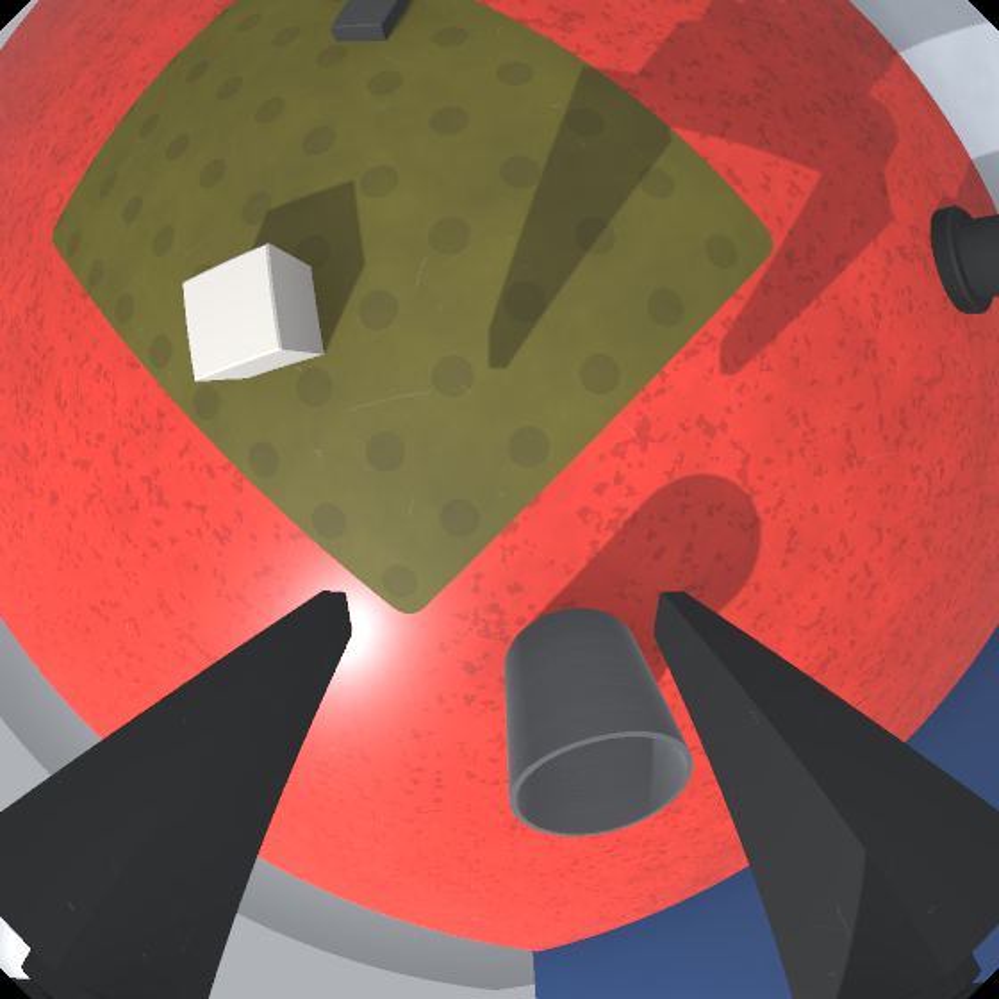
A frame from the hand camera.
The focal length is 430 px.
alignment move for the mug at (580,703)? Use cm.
right 3.1 and down 5.4

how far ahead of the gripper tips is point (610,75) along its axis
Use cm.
9.4

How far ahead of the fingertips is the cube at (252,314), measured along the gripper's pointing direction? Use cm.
4.3

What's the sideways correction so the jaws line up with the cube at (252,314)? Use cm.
left 9.9

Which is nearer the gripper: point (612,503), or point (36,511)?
point (612,503)

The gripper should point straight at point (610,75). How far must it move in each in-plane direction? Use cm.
right 5.9 and up 25.0

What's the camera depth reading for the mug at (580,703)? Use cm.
15.6

